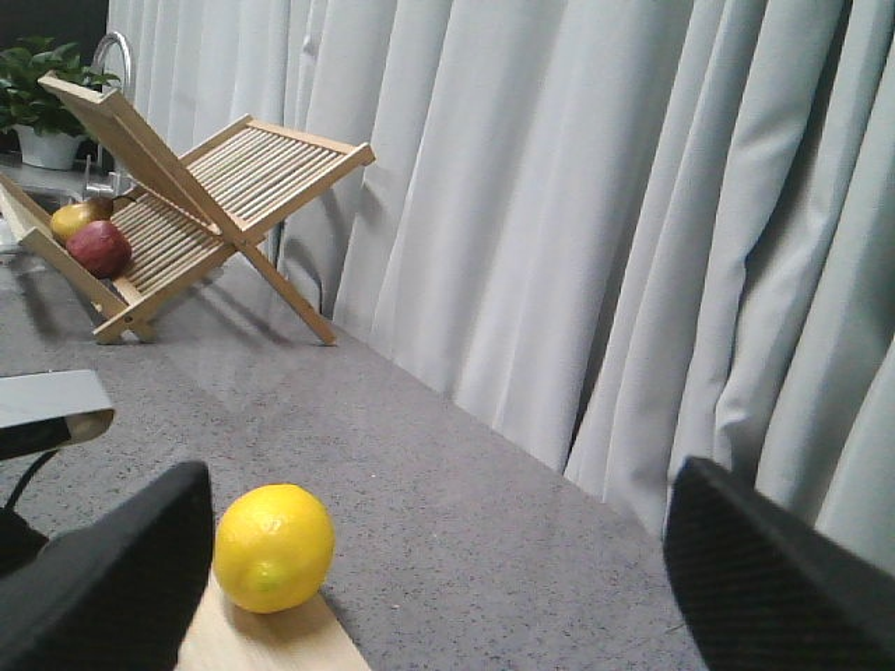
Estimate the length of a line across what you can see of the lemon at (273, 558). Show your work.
Real span ≈ 6.6 cm
Endpoints: (273, 484), (273, 611)
Apparent span = 611 − 484 = 127 px
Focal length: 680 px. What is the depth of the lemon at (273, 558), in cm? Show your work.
Depth = focal length × real span ÷ apparent span = 680 × 6.6 ÷ 127 = 35.3 cm
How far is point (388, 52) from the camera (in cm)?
90.1
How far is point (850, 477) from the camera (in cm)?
46.9
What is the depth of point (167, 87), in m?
1.535
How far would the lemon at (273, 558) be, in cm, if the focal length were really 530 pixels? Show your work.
Depth = focal length × real span ÷ apparent span = 530 × 6.6 ÷ 127 = 27.5 cm
